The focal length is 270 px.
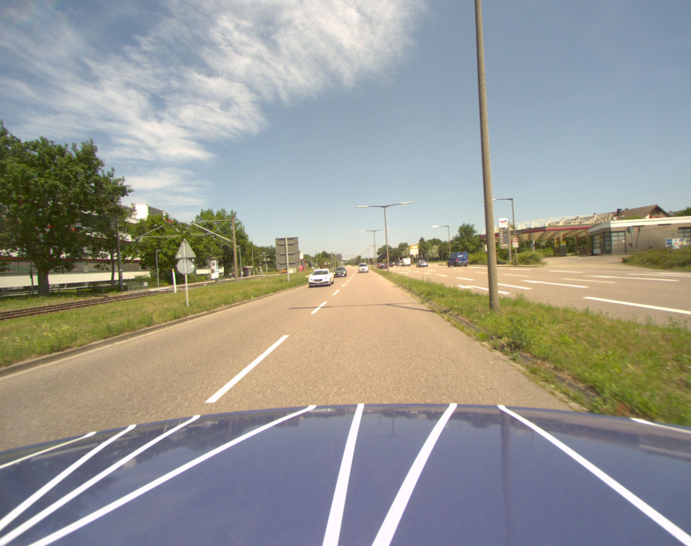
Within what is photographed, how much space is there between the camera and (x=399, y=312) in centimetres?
920

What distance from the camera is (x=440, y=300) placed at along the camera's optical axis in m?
9.65

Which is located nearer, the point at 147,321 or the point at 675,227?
the point at 147,321

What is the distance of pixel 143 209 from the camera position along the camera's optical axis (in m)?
55.7

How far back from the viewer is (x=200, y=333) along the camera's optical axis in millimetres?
7901

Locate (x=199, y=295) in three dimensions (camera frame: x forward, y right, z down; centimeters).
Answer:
(1671, -850, 130)

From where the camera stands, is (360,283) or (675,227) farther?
(675,227)

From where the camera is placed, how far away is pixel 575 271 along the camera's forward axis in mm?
19926

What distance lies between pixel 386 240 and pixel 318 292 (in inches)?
720

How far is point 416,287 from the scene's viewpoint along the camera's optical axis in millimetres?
15517

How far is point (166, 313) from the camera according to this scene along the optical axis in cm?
1017

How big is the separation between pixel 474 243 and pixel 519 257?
93.1 ft

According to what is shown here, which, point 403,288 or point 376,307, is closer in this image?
point 376,307

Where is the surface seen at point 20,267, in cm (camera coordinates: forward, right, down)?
(3220, -3523, -60)

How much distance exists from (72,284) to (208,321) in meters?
41.7

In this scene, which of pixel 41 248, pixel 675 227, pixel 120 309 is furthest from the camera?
pixel 675 227

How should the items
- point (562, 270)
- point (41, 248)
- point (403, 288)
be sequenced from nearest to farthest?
point (403, 288)
point (562, 270)
point (41, 248)

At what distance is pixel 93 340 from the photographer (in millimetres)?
6557

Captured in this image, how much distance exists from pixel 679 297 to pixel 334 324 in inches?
436

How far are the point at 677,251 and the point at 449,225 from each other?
139ft

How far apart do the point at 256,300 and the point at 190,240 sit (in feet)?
105

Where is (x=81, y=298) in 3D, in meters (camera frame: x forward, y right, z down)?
(24.09, -21.62, 2.05)

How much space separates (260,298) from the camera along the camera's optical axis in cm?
1564
